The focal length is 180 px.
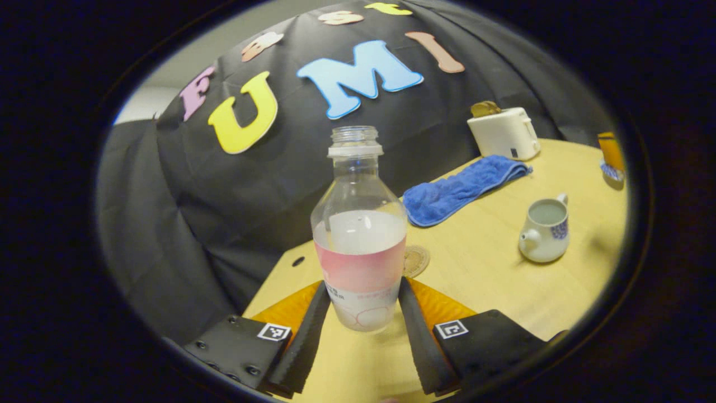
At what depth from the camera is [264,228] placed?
66.6 cm

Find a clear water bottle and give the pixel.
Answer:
(358,252)

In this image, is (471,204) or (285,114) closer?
(471,204)

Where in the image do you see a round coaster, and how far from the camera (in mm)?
(414, 260), 310 mm

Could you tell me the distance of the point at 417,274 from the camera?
0.904 ft

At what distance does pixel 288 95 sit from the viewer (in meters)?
0.486

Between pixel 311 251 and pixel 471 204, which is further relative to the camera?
pixel 311 251

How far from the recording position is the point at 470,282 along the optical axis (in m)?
0.200

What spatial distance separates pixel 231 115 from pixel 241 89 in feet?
0.448

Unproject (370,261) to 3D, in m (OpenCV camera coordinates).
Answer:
(0.006, 0.035, 0.096)

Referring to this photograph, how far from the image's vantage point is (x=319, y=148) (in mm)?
561

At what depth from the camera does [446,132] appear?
1.741 ft

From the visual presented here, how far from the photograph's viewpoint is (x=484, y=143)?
46.9cm

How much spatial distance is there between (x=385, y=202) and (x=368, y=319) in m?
0.112

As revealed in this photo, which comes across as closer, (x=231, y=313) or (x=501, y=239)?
(x=501, y=239)

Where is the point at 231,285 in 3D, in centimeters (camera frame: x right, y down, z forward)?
(-75.4, 53.6, 75.7)

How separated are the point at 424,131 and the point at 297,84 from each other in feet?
1.615

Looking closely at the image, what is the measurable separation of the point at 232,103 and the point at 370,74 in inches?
21.80

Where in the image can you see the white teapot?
[546,232]

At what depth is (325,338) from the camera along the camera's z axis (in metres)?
0.220
